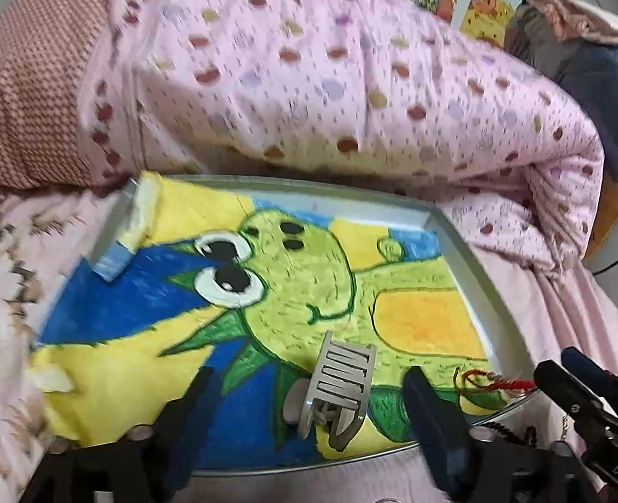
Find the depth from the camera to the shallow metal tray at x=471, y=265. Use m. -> In this image, the depth of the shallow metal tray at x=471, y=265 is roughly 0.298 m.
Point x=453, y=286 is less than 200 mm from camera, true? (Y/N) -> N
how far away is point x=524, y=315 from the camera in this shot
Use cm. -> From the lens, point x=524, y=315 is about 29.2 cm away.
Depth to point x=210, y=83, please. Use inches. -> The camera sees point x=210, y=83 at a depth of 8.4 in.
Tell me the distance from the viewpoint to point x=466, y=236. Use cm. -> Looking through the camera, point x=466, y=236 is about 37.9 cm away.
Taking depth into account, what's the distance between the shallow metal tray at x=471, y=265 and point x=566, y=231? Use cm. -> The distance separating the shallow metal tray at x=471, y=265 and point x=566, y=231 is roughly 21.3 cm.
